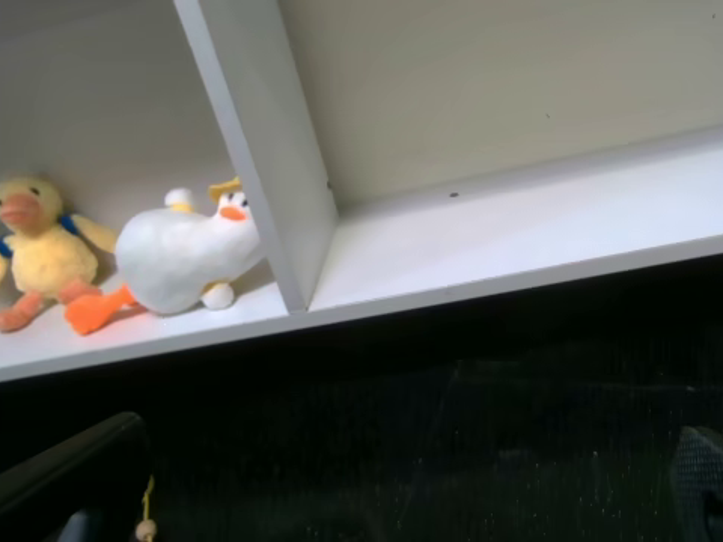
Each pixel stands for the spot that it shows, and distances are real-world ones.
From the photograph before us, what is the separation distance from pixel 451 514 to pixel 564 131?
36.2cm

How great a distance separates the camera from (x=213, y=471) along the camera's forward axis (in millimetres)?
346

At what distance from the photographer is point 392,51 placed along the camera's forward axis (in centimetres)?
43.5

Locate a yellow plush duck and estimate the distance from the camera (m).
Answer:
[36, 246], 0.433 m

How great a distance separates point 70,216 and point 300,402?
273 millimetres

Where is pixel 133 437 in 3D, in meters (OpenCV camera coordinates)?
(-0.044, 0.032, 0.097)

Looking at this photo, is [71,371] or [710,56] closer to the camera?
[71,371]

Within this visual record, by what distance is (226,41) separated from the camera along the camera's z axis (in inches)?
10.60

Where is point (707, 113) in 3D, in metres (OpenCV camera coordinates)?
(0.328, -0.150, 0.451)

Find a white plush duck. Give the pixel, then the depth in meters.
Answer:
(176,261), 0.341 meters

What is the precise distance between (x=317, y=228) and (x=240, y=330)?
103 mm

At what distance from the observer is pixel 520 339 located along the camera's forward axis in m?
0.38

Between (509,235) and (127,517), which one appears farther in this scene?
(509,235)

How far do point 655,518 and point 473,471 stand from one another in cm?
9.5

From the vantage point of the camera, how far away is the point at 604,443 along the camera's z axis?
28.1 cm

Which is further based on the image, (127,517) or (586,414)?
(586,414)

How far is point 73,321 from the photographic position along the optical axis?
37.8 centimetres

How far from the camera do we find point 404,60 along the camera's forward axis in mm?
439

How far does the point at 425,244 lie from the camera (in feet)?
1.21
